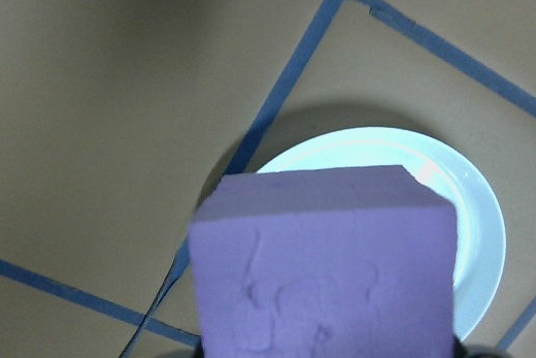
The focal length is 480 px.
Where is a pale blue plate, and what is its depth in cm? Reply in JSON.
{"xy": [476, 229], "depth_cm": 31.2}
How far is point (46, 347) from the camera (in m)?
0.31
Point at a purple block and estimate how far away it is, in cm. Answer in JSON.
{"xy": [326, 286], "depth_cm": 10.8}
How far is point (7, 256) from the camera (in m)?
0.28
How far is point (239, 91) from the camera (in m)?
0.27
